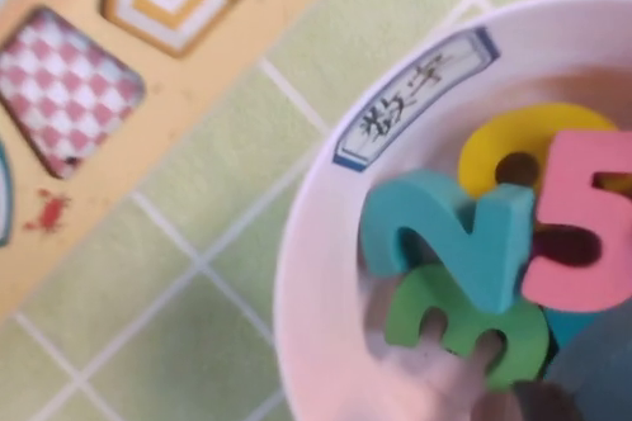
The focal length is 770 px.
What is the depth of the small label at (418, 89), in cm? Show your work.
Physical size ≈ 3.9 cm
Endpoints: (333, 162), (486, 32)
Size in the image = √((486 − 333)² + (162 − 32)²) = 201 px
Distance = focal length × physical size ÷ size in the image = 770 × 3.9 ÷ 201 = 14.9 cm
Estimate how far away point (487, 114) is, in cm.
18.2
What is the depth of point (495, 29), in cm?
14.8
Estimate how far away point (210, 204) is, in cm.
20.6
